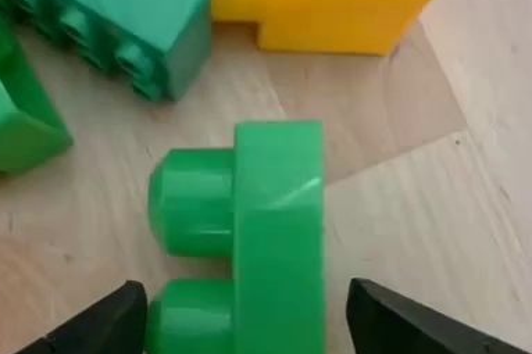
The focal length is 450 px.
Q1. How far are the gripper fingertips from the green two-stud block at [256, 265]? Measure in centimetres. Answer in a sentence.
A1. The straight-line distance between the gripper tips and the green two-stud block at [256, 265] is 2.2 centimetres.

